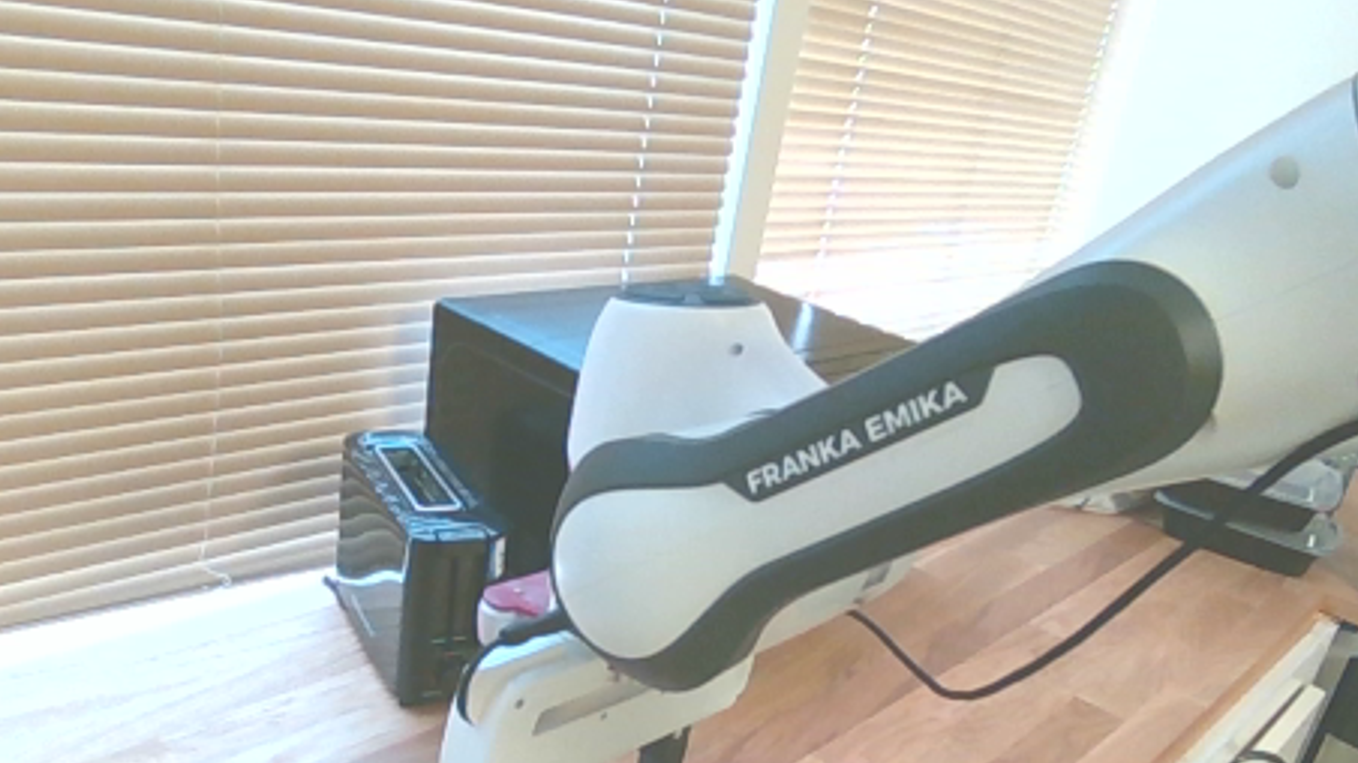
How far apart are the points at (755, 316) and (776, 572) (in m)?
0.17
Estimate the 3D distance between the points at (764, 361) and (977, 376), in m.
0.17
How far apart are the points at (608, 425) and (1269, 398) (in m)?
0.28
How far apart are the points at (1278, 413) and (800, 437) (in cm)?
14.1
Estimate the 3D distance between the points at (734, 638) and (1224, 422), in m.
0.17
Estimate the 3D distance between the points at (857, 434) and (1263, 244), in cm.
12.6
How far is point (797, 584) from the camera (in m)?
0.41
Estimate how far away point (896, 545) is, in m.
0.39
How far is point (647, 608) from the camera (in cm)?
43.6
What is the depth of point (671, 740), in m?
0.69
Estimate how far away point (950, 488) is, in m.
0.37
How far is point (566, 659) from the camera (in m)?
0.58
